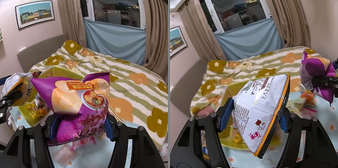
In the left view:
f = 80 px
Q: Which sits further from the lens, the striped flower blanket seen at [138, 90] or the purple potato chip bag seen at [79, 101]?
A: Looking at the purple potato chip bag seen at [79, 101] and the striped flower blanket seen at [138, 90], the one further back is the striped flower blanket.
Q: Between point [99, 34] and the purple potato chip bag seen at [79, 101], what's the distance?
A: Between point [99, 34] and the purple potato chip bag seen at [79, 101], the distance is 157.4 centimeters.
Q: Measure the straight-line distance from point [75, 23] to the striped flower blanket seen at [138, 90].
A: Straight-line distance, point [75, 23] to the striped flower blanket seen at [138, 90]: 144.1 centimeters.
